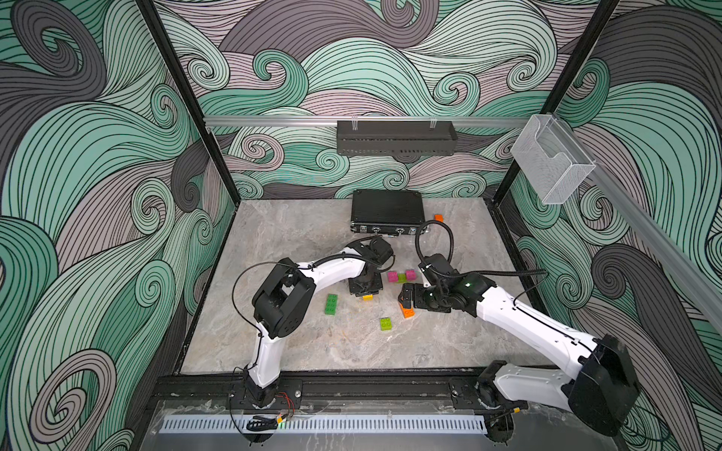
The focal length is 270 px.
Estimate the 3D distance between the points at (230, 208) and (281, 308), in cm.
88.5
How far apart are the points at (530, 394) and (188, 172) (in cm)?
112.1
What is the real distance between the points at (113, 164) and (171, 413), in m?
0.649
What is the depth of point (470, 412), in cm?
72.1
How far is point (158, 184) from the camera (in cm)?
79.1
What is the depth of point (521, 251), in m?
1.112
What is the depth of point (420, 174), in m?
1.185
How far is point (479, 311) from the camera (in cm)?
55.1
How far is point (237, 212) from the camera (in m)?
1.204
